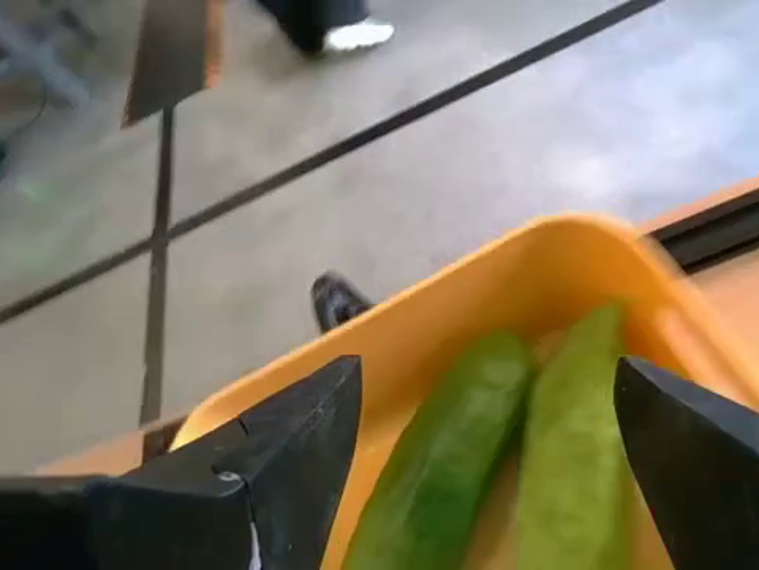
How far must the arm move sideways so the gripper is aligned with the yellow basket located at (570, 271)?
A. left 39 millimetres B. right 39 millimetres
B. right 39 millimetres
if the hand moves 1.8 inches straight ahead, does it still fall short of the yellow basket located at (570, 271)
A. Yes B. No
A. Yes
